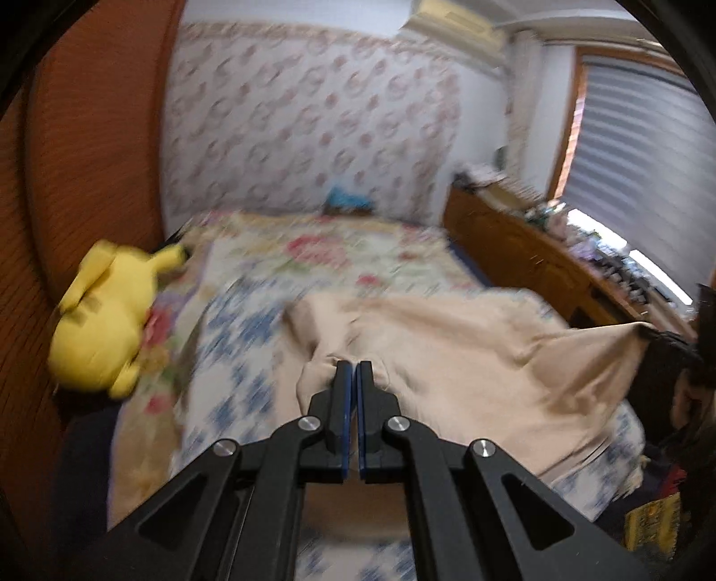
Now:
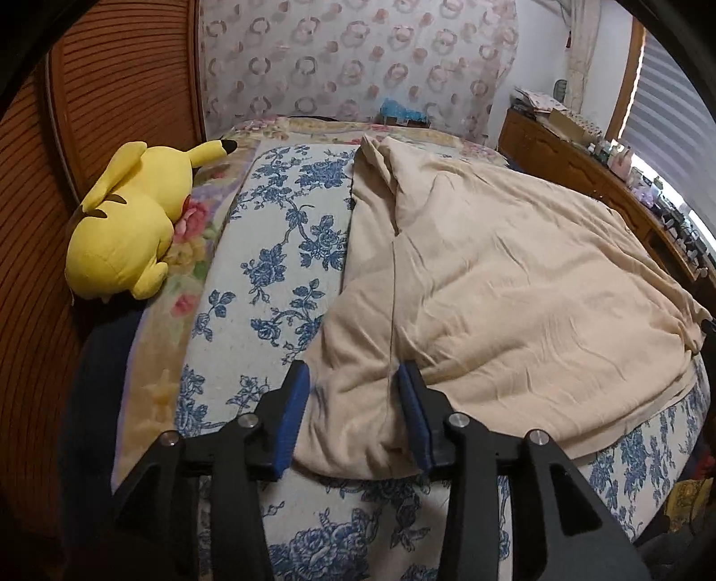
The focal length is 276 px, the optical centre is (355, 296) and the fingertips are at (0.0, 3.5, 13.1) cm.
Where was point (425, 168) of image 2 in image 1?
[344, 310]
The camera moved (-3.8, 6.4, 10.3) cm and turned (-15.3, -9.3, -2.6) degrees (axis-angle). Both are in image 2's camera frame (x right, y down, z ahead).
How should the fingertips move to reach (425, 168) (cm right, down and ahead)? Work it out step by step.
In image 1: (344, 310)
Lens distortion: too large to triangulate
Estimated depth ≈ 24.3 cm
Right of the camera ≈ 6.9 cm
Down from the camera ≈ -12.6 cm
Offset = (right, down, depth) − fingertips = (6.9, -12.6, 24.3) − (0.0, 3.5, 13.1) = (6.9, -16.1, 11.2) cm
Between the fingers? no
